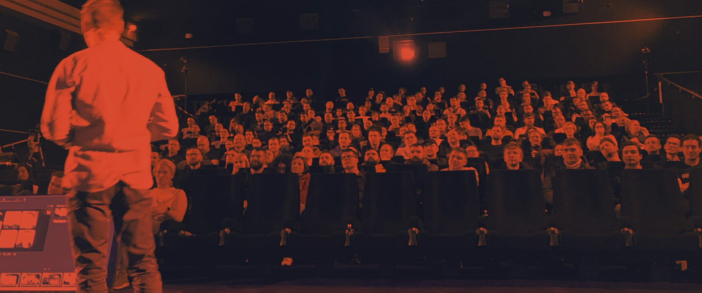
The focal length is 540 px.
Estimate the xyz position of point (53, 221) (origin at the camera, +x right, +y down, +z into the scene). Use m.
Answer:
(-1.32, 0.33, 2.41)

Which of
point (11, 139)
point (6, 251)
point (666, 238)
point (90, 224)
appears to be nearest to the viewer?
point (90, 224)

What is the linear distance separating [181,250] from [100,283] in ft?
7.68

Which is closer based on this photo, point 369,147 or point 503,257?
point 503,257

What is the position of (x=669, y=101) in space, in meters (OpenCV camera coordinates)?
(5.60, -0.78, 9.66)

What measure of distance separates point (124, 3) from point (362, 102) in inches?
206

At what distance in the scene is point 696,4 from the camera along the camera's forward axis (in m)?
11.0

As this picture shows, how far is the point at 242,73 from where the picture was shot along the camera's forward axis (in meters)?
12.6

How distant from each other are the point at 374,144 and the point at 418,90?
5.89 metres

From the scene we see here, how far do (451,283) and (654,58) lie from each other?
973 cm

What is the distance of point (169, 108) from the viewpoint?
189cm

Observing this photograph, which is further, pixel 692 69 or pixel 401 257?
pixel 692 69

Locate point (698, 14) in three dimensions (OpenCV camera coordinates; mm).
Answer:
(6951, -2635, 10983)

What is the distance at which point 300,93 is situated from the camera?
12481 mm

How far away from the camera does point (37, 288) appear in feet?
7.52

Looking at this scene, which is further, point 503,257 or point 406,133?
point 406,133

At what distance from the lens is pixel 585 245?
143 inches

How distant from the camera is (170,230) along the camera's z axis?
13.3 ft

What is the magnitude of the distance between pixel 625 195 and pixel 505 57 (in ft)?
27.3

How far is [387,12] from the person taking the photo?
39.2ft

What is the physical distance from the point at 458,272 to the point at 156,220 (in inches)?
84.6

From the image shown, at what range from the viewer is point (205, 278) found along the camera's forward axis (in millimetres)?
3960

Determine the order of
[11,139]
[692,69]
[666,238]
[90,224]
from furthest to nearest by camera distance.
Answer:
1. [692,69]
2. [11,139]
3. [666,238]
4. [90,224]
